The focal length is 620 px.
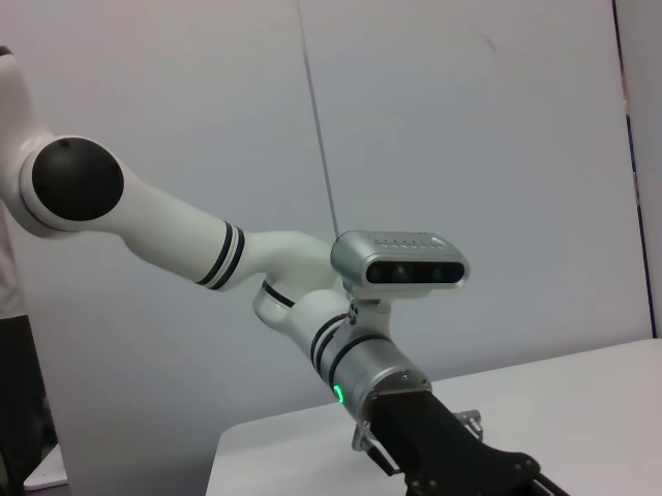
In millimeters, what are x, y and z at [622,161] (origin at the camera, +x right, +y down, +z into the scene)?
(401, -124, 893)

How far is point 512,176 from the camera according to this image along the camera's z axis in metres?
0.878

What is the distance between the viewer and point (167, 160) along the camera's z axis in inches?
32.33

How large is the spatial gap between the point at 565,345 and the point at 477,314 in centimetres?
14.0

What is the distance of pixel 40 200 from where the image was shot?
0.489m

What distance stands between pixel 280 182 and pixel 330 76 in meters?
0.154

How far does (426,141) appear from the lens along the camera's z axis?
85.8cm

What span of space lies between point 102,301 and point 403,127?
0.463 meters

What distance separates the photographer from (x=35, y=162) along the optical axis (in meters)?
0.487

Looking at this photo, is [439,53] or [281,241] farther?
[439,53]

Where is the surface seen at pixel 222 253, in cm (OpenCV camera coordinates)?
(-10.5, 0.4, 56.9)

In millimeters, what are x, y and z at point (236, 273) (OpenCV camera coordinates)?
(-95, 22, 584)

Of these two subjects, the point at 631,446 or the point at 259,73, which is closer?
the point at 631,446

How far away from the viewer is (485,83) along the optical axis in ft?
2.813

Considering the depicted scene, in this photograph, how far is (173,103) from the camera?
2.668ft

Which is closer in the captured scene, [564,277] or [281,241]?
[281,241]

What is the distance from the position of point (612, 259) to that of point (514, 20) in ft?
1.198

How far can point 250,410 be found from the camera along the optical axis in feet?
2.858

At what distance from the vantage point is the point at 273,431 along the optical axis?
81.3 centimetres

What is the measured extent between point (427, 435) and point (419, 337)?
1.586 ft

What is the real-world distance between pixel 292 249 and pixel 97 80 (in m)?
0.390
